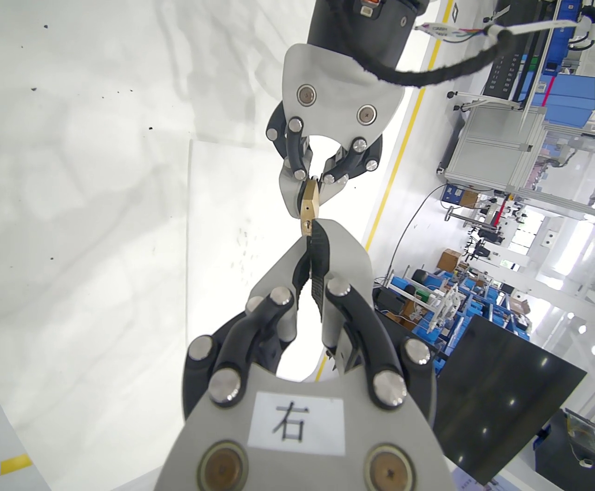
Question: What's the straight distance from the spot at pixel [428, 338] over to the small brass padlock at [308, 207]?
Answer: 3.35 metres.

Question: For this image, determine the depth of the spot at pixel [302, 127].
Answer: 0.14 metres.

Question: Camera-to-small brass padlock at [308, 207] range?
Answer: 0.16 metres.

